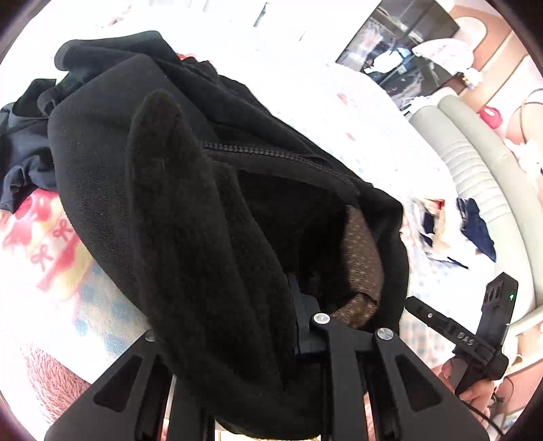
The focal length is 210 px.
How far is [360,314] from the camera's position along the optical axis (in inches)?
4.42

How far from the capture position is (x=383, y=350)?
0.191 ft

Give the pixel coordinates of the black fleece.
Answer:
(163, 210)

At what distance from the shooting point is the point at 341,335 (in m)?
0.068

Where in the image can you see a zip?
[271, 152]

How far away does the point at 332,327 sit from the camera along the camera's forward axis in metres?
0.072

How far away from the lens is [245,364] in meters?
0.064

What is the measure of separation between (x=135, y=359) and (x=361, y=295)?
0.122m

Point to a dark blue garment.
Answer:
(24, 159)

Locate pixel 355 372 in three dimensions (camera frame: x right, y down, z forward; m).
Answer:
(0.027, 0.046, 0.050)

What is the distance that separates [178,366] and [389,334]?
78mm

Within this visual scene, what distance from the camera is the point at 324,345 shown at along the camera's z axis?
0.223ft

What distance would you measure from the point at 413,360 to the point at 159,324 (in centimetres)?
8.8

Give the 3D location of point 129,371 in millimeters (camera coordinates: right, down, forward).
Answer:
(-47, 50, 46)

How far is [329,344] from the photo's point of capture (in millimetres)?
64

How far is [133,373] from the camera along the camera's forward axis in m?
0.047
